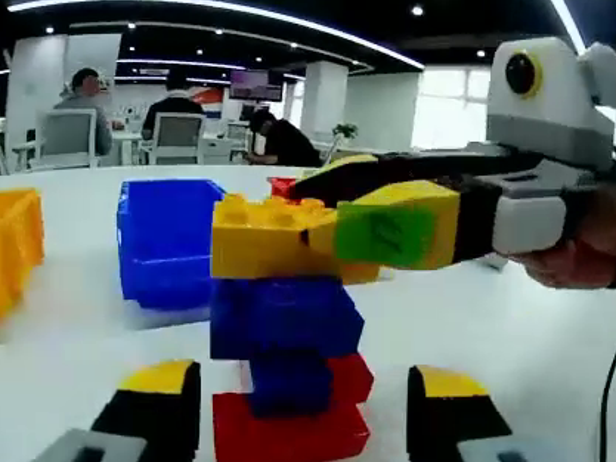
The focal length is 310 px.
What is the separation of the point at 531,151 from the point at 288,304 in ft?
0.482

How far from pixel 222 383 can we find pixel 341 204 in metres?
0.144

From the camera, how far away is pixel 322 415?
0.357 ft

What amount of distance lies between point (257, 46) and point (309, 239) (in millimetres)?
6038

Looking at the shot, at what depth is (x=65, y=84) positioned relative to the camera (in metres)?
2.626

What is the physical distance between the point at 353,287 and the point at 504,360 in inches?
6.82

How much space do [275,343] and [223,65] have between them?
6023 mm

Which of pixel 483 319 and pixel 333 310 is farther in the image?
pixel 483 319

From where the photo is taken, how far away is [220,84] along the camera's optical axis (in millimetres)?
4918

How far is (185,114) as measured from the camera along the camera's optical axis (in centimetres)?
232.9

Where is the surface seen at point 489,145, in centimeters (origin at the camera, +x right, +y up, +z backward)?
(11.2, 5.2, -16.2)

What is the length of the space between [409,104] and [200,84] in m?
3.725

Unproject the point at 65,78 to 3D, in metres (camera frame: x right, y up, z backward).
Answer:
(-2.939, 1.862, -2.600)

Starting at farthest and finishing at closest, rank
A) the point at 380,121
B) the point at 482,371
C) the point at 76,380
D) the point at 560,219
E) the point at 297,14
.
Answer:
the point at 380,121 → the point at 297,14 → the point at 482,371 → the point at 76,380 → the point at 560,219

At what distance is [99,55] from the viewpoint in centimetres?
276.7

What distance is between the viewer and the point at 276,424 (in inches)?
4.07

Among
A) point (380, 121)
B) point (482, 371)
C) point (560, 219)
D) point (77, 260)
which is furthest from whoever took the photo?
point (380, 121)

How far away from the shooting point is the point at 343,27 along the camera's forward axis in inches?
152.36

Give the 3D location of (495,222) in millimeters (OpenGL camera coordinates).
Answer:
(68, 3, -99)

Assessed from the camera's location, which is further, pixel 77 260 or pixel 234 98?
pixel 234 98

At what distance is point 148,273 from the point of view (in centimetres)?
21.3

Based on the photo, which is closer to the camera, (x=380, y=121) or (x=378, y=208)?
(x=378, y=208)

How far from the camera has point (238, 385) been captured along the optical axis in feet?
0.576
